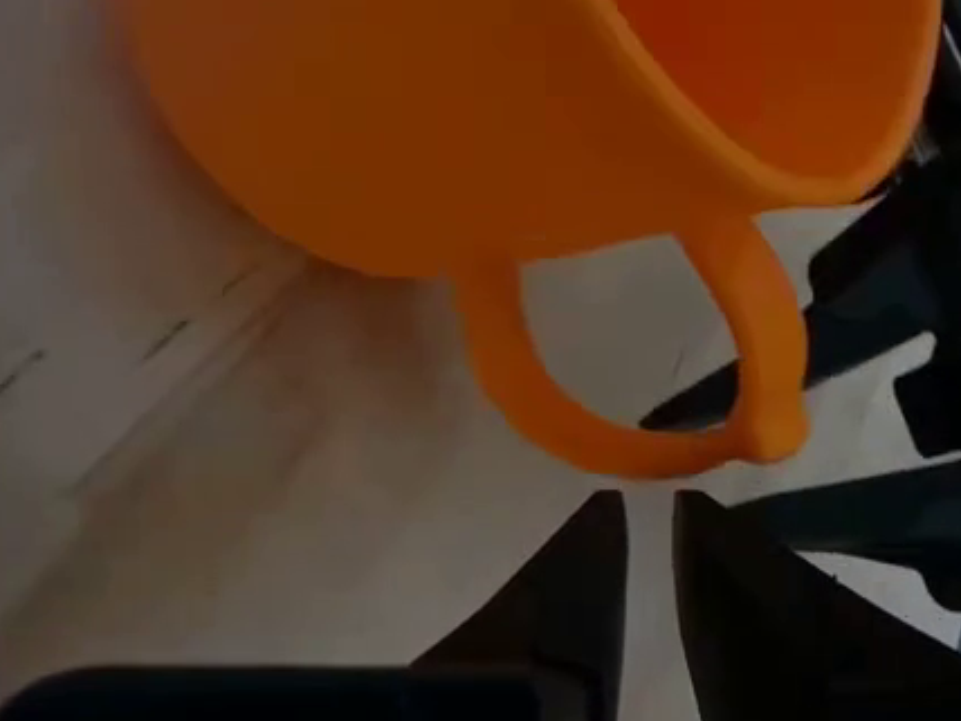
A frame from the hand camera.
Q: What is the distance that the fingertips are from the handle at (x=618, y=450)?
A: approx. 16 millimetres
